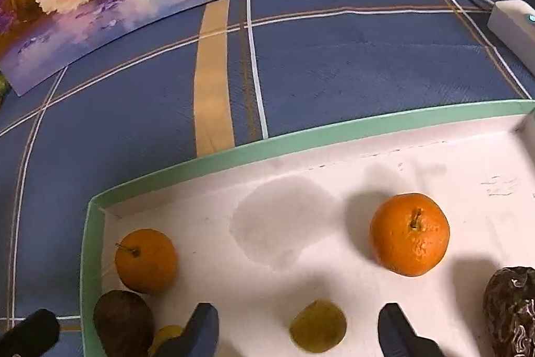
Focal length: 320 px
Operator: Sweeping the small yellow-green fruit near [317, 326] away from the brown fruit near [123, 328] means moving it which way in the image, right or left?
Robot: right
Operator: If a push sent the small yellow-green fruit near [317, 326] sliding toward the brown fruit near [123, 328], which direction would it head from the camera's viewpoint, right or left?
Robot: left
